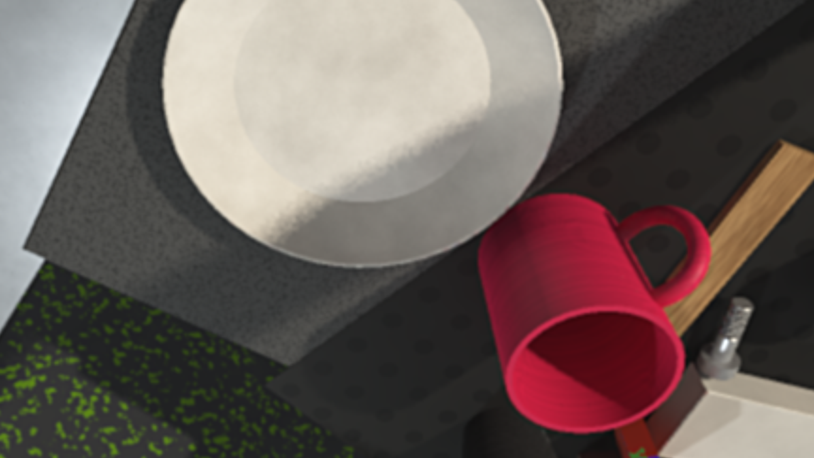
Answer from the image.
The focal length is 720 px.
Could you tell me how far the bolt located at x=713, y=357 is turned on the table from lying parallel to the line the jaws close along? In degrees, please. around 88°
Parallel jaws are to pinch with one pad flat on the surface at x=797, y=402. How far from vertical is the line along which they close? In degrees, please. around 89°
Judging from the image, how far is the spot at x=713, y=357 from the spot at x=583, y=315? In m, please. around 0.10 meters
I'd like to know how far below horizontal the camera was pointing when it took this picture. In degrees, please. around 55°
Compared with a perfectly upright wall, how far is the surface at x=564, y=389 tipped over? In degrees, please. around 0°
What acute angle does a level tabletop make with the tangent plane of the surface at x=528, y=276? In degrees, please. around 90°
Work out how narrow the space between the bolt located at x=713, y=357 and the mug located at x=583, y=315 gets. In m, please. around 0.07 meters
